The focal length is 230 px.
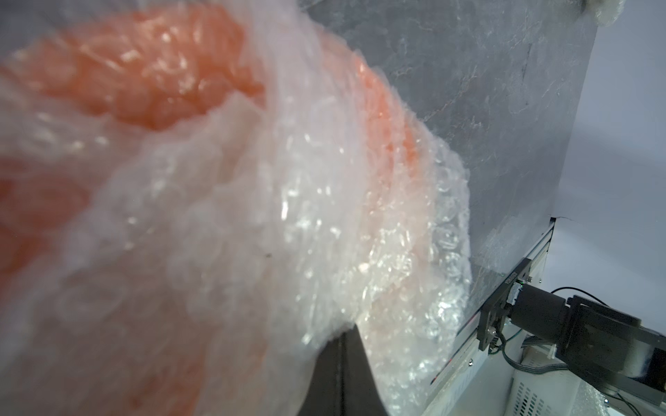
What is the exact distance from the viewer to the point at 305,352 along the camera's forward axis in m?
0.074

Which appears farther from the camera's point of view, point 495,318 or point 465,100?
point 495,318

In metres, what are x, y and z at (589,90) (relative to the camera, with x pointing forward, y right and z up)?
(0.456, 0.504, 0.210)

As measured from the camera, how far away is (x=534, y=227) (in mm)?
427

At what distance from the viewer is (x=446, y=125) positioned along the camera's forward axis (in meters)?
0.161

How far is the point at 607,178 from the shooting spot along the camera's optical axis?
1.536 feet

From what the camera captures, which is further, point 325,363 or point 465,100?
point 465,100

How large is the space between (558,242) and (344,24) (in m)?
0.710

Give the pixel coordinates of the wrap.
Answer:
(324, 216)

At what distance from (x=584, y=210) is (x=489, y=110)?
0.514 meters

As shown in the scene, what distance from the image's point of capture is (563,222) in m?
0.531

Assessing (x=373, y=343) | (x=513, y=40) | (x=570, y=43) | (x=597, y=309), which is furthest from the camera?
(x=570, y=43)

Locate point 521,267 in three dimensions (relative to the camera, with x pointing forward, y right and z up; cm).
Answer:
(39.8, 32.1, -10.0)

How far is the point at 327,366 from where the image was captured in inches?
2.76

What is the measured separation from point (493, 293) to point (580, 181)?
0.379 m

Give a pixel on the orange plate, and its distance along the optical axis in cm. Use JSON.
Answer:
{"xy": [144, 71], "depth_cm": 5.3}

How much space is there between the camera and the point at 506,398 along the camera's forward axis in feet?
1.926

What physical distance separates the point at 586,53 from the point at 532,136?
285 mm

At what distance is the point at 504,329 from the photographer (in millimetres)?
365
